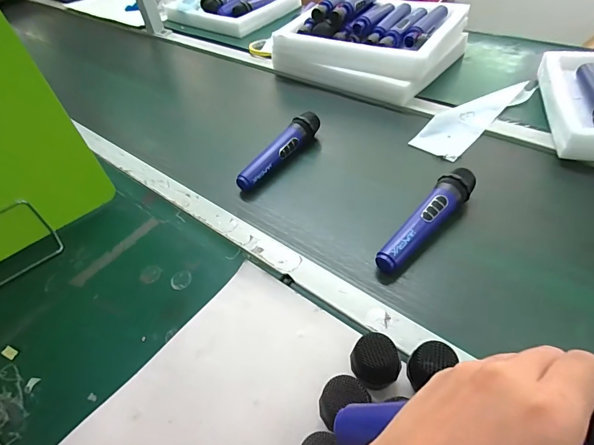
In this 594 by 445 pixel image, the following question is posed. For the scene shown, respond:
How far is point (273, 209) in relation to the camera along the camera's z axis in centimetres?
60.5

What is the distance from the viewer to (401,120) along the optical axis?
0.746 meters

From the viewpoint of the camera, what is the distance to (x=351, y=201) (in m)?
0.603

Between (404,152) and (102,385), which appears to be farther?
(404,152)

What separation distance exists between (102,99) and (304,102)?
23.37 inches

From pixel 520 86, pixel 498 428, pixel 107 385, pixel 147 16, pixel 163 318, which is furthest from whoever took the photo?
pixel 147 16

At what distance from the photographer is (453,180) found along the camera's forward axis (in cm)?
53.1

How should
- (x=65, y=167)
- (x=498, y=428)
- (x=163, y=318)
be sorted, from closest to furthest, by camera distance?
1. (x=498, y=428)
2. (x=163, y=318)
3. (x=65, y=167)

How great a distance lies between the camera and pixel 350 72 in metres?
0.792

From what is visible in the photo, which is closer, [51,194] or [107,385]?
[107,385]

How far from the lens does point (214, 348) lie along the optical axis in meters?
0.435

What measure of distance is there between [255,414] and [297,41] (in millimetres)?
739

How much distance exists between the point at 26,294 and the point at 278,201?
0.386 metres

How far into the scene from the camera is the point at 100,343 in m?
0.456

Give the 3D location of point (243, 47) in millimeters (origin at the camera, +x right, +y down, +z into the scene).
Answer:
(-155, -505, 1076)

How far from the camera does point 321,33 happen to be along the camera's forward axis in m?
0.843

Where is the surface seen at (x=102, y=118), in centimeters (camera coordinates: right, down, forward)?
(-52.7, -28.3, 101.2)

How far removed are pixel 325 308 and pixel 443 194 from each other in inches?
9.15

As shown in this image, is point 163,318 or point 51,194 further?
point 51,194

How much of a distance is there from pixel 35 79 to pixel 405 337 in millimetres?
610

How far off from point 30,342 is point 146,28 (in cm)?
105.5

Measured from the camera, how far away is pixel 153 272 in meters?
0.520

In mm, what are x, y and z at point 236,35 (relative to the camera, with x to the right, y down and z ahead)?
(-175, -540, 1077)
